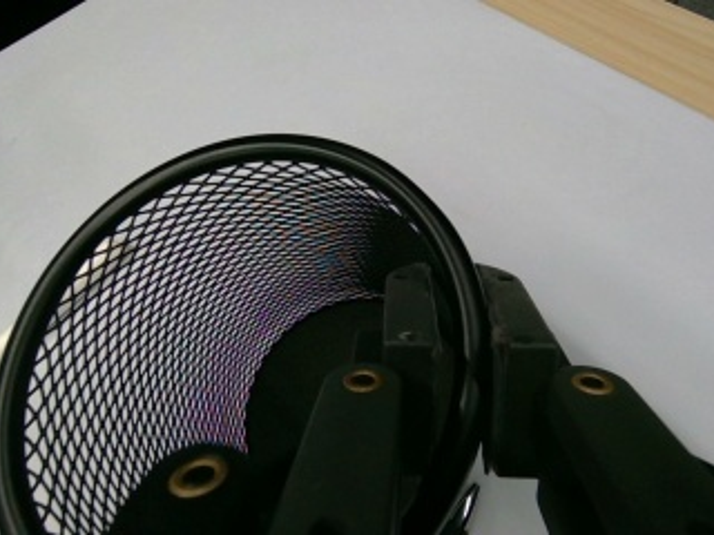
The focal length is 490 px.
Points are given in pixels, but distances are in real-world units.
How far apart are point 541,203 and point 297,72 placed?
0.177m

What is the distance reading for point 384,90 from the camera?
292 millimetres

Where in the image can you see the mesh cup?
(206, 335)

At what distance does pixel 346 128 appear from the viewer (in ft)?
0.931

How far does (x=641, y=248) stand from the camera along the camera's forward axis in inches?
8.45

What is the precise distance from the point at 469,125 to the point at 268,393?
0.587ft

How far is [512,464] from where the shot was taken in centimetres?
7.5

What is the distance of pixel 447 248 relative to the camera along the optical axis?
93 mm

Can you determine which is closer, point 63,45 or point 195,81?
point 195,81

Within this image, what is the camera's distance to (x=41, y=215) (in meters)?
0.301

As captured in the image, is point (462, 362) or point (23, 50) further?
point (23, 50)

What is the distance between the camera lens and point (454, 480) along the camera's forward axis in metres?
0.077

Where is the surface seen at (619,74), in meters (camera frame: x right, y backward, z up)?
(0.150, -0.263, 0.110)

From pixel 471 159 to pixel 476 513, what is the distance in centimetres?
17.1

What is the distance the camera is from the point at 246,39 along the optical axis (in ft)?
1.111

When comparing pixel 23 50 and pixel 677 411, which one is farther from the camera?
pixel 23 50

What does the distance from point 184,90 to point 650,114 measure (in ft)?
0.929

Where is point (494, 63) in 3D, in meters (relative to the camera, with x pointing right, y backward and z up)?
(0.083, -0.285, 0.123)
